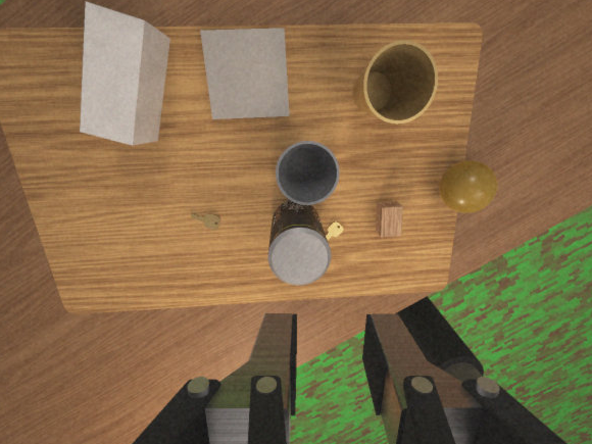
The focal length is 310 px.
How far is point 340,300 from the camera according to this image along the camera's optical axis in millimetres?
479

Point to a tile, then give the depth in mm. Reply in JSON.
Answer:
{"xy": [246, 72], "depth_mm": 367}

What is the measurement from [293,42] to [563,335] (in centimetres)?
196.0

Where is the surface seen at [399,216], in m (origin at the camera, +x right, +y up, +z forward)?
(0.139, 0.006, 0.409)

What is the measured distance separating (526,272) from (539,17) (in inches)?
54.24

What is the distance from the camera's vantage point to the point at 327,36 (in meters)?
0.37

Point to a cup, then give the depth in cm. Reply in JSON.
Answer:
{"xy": [307, 173], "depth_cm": 41.1}

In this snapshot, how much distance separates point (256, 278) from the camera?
46.1 centimetres

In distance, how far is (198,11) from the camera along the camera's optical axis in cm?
35.6

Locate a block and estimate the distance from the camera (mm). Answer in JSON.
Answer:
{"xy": [389, 218], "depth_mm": 410}

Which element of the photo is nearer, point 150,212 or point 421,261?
point 150,212

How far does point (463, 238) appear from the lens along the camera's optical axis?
0.45 m

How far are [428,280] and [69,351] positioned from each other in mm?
565

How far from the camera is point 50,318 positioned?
47.1 cm

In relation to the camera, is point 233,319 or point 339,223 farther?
point 233,319

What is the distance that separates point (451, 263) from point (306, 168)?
10.50 inches

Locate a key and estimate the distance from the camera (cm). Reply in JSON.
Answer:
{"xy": [334, 230], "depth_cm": 43.8}

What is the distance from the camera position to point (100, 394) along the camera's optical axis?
1.700 ft

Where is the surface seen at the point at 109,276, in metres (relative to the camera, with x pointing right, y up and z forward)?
(-0.264, -0.078, 0.452)

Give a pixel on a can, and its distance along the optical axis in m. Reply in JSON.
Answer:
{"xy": [298, 244], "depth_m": 0.315}

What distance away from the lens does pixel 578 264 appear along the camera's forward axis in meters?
1.40
